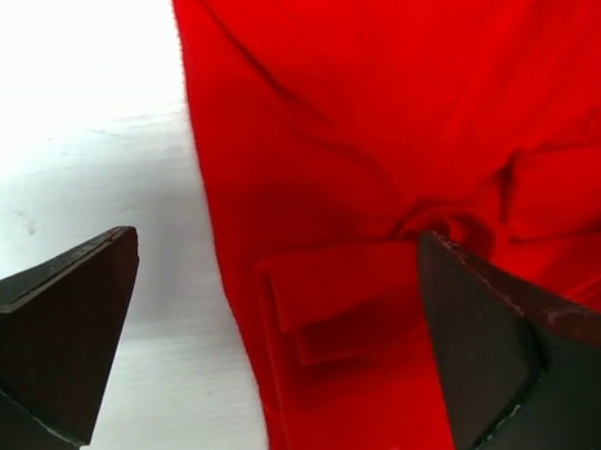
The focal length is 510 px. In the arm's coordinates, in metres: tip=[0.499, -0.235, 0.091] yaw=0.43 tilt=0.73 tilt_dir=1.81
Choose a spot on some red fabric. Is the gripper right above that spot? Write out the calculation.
Red fabric: at (466, 55)
Going straight down, the gripper lands at: (255, 196)
Offset right in the image ≈ 0.088 m
Offset up in the image ≈ 0.058 m
Image right, in the arm's axes = (cos(yaw), sin(yaw)) = (cos(0.43), sin(0.43)) = (0.909, 0.417)
Image up, in the arm's axes = (-sin(yaw), cos(yaw)) = (-0.417, 0.909)
Move = offset right · image right + offset up · image up = 0.088 · (0.909, 0.417) + 0.058 · (-0.417, 0.909) = (0.056, 0.089) m
Target = tip + move = (0.499, -0.235) + (0.056, 0.089) = (0.555, -0.146) m
Length of the move = √(0.056² + 0.089²) = 0.105 m
Lined up (within 0.02 m)? 0.105 ≥ 0.02, so no
